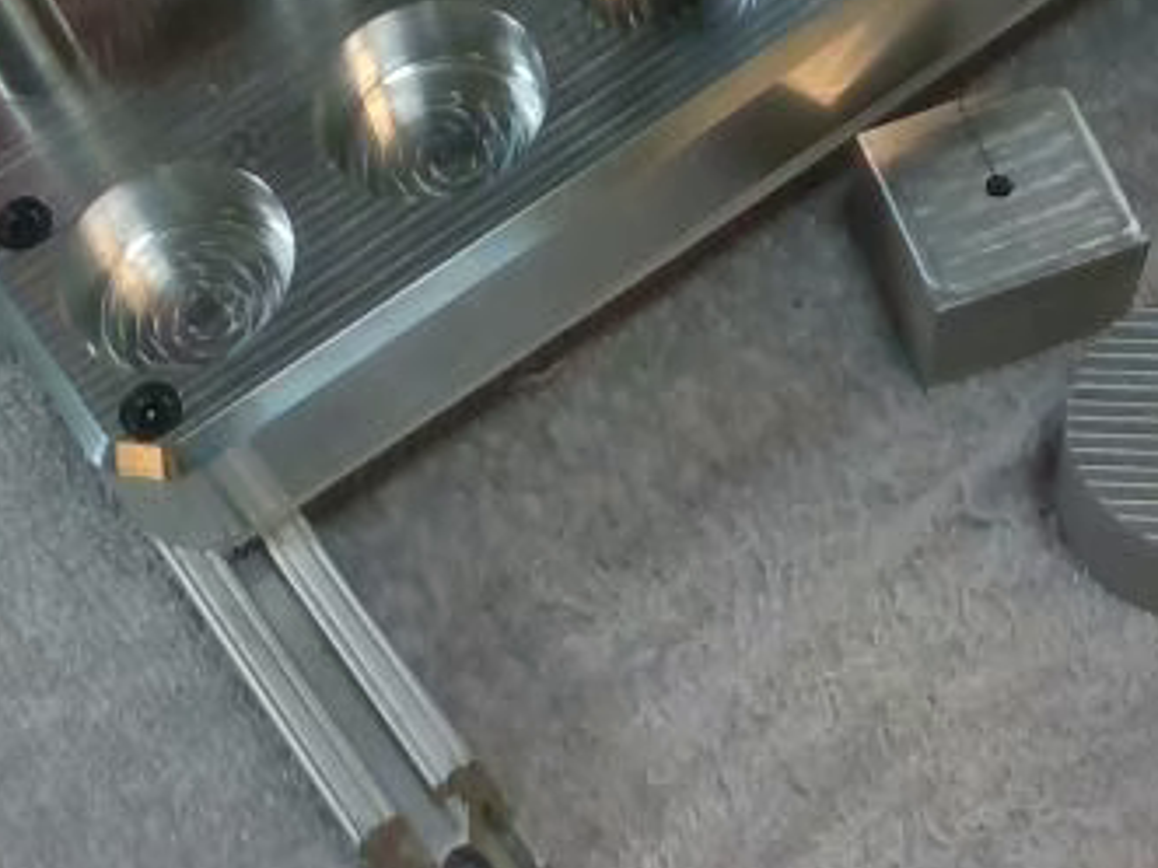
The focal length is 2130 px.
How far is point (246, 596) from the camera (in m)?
0.371
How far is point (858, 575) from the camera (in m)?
0.379
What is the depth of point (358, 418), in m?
0.366
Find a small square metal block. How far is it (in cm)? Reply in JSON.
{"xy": [1009, 239], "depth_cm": 37.1}
